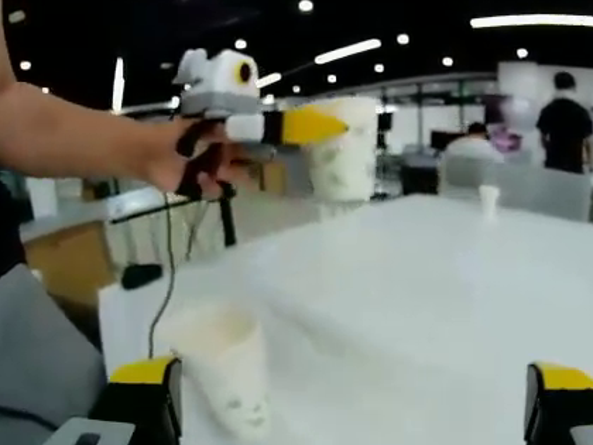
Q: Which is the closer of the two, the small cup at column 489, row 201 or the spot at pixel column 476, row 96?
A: small cup at column 489, row 201
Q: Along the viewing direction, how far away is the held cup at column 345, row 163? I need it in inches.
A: 9.2
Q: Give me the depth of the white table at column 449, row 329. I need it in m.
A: 0.328
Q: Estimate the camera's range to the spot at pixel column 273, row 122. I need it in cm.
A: 22.9
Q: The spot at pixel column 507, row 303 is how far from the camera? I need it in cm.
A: 35.5
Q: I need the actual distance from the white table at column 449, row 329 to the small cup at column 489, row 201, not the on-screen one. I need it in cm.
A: 68.3
